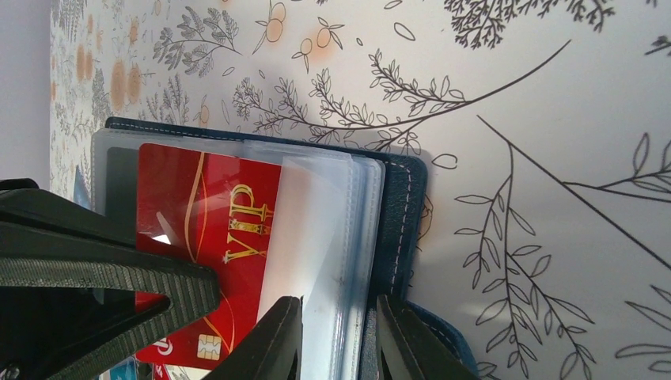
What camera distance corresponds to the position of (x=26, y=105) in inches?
20.73

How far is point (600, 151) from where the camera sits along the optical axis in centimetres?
6.6

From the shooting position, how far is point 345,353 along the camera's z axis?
107 mm

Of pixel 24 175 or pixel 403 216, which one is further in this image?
pixel 24 175

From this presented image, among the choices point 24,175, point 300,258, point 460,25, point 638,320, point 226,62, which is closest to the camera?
point 638,320

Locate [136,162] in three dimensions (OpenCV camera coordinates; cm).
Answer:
(-8.3, -1.3, 13.9)

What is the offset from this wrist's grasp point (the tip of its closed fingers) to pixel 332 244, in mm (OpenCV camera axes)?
(-3, -18, 9)

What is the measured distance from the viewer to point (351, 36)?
10.8cm

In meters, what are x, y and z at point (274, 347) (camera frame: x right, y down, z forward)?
(-0.012, 0.030, 0.067)

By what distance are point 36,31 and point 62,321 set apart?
600mm

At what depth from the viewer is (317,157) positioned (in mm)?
103

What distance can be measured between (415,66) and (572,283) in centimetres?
6.5

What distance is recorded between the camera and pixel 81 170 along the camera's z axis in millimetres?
384

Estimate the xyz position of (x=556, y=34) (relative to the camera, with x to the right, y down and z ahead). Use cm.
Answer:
(4.6, -3.3, 7.1)

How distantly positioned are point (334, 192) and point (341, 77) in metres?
0.04

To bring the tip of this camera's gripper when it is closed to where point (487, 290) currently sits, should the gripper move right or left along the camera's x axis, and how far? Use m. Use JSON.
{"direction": "right", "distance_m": 0.035}

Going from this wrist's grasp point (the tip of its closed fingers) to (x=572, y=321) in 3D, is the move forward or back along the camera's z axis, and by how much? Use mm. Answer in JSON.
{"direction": "back", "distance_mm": 25}

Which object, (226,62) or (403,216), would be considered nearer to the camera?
(403,216)

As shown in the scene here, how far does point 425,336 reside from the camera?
0.07m

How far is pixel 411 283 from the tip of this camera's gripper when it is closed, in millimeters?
21

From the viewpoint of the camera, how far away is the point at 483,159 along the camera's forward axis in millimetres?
82

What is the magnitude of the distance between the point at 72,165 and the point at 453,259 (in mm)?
493

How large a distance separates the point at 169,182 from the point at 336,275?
0.06 meters

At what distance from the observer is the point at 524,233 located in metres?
0.08

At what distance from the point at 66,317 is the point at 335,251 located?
104 mm

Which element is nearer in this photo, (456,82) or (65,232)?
(456,82)

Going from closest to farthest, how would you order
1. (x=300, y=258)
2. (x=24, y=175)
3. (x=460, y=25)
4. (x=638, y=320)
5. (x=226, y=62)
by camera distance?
(x=638, y=320), (x=460, y=25), (x=300, y=258), (x=226, y=62), (x=24, y=175)
